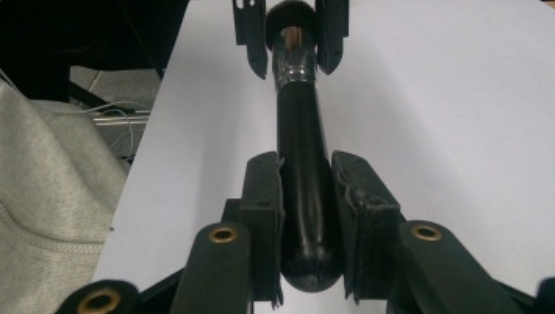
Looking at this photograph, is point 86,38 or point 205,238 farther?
point 86,38

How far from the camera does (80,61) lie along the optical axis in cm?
41.3

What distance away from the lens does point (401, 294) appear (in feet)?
0.23

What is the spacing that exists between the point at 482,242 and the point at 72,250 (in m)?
0.27

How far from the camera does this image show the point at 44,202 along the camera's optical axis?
24.4 centimetres

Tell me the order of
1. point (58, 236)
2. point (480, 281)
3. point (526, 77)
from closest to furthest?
point (480, 281) < point (58, 236) < point (526, 77)

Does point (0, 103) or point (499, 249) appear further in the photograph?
point (0, 103)

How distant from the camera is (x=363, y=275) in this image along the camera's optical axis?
7.4cm

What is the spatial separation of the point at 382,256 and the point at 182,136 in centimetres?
23.0

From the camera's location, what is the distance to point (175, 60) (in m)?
0.37

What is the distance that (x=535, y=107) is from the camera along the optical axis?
30.0 centimetres

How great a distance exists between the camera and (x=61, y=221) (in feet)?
0.79

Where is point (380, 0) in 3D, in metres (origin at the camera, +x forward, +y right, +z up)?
(0.485, 0.148, 0.224)

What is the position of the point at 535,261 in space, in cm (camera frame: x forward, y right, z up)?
(19.3, 14.7, -6.0)

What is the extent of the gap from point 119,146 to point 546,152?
137.4cm

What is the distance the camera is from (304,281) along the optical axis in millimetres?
77

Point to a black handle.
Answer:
(300, 144)

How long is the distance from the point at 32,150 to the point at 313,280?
0.27 meters
